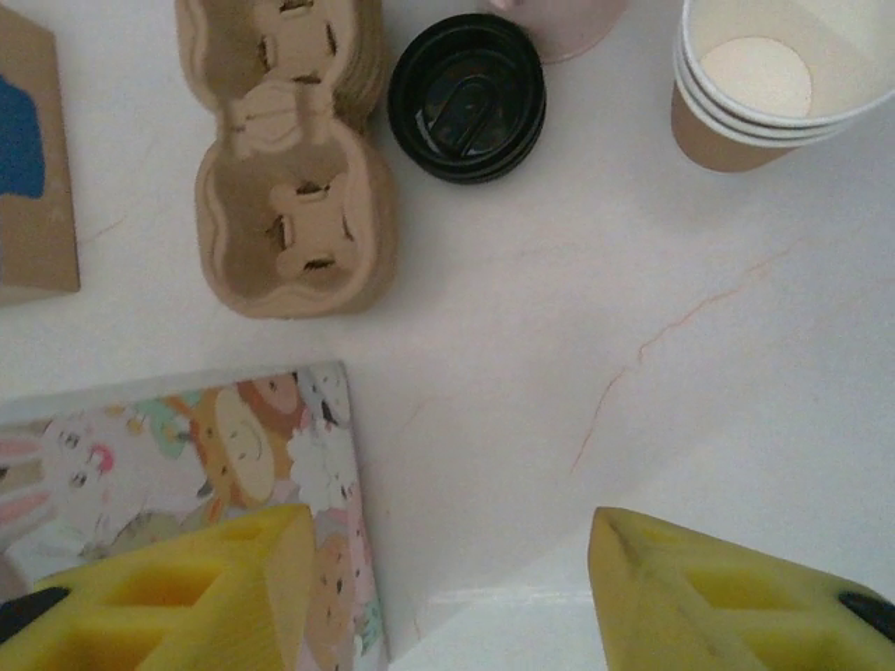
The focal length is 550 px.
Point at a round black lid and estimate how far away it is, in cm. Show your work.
Position in the image: (467, 97)
Edge pixels: (389, 98), (544, 98)
Size in the image = 544 - 389 = 155 px
Actual size ≈ 9.0 cm
Depth = focal length * actual size / size in the image = 550 * 9.0 / 155 = 31.9 cm
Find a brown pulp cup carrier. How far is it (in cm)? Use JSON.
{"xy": [294, 188], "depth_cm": 33.3}
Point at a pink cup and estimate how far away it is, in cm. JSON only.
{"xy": [564, 28], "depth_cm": 30.0}
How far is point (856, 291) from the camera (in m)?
0.298
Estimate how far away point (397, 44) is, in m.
0.356
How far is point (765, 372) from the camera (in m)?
0.309
